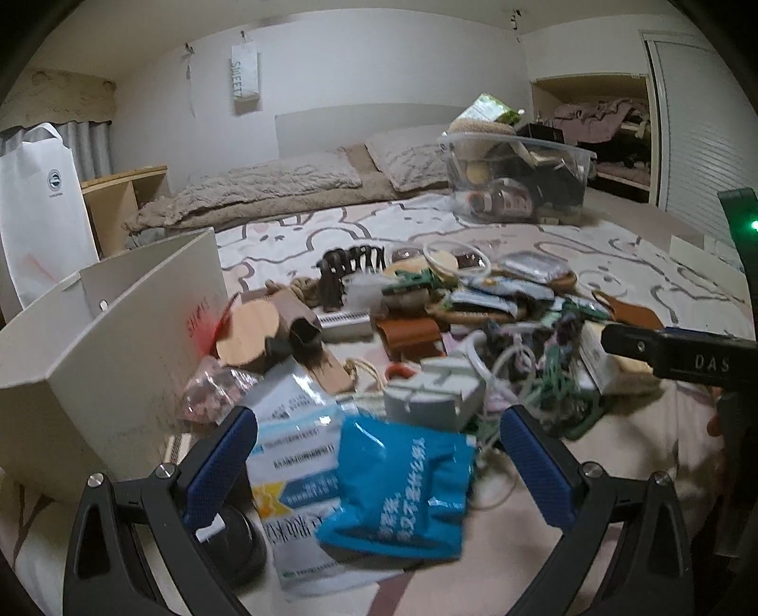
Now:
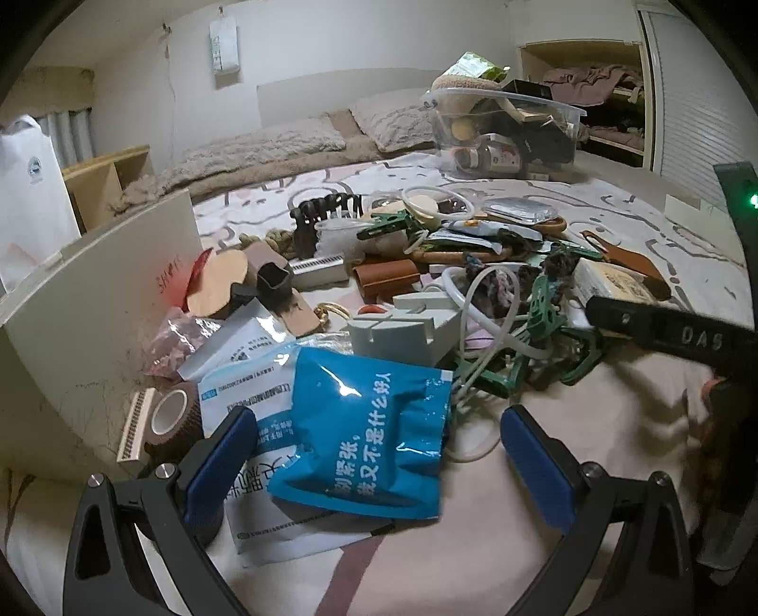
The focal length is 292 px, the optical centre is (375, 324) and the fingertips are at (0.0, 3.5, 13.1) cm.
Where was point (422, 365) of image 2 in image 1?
[449, 431]
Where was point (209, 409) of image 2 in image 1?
[255, 462]
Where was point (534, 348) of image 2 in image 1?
[545, 411]
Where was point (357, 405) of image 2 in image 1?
[398, 467]
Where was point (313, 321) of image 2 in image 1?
[344, 378]
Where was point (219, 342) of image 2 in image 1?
[257, 397]
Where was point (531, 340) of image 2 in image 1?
[542, 405]
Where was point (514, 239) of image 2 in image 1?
[528, 301]
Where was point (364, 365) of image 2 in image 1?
[402, 431]
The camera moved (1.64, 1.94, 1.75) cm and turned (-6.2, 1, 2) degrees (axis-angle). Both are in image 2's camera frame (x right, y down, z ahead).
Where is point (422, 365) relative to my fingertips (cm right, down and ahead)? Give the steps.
Match in image 1: (449, 431)
Lens distortion: too large to triangulate
Estimated depth ≈ 12.6 cm
Right of the camera = (x - centre x) · depth / focal length = (422 - 375) · 12.6 / 292 = 2.0 cm
Down from the camera = (y - centre y) · depth / focal length = (365 - 324) · 12.6 / 292 = 1.8 cm
From the fingertips = (right, down, depth) - fingertips = (2.0, 1.8, 12.6) - (0.0, 3.5, 13.1) = (2.0, -1.7, -0.5) cm
Between the fingers? maybe
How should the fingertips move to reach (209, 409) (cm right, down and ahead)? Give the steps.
Match in image 1: (255, 462)
Lens distortion: too large to triangulate
Estimated depth ≈ 11.5 cm
Right of the camera ≈ -7.7 cm
Down from the camera ≈ 3.9 cm
From the fingertips = (right, down, depth) - fingertips = (-7.7, 3.9, 11.5) - (0.0, 3.5, 13.1) = (-7.7, 0.4, -1.6) cm
Between the fingers? no
